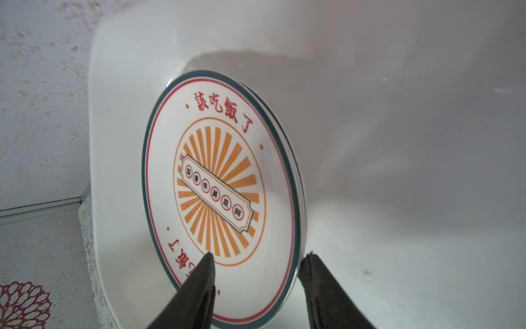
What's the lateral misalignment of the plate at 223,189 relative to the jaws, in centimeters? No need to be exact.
left 3
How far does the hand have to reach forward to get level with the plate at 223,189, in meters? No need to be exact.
0.06
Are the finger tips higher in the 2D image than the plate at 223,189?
no
